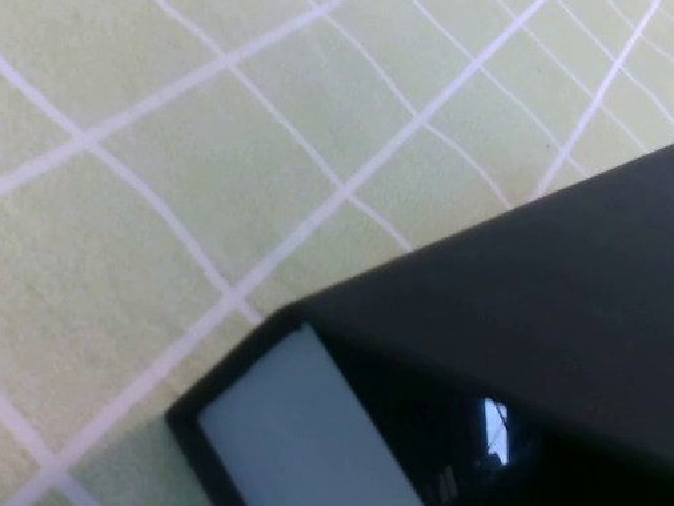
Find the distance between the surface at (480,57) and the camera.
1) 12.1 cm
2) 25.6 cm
2)
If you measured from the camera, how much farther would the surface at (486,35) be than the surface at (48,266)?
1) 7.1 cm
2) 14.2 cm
2)
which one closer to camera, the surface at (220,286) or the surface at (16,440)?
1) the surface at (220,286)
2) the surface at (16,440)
2)
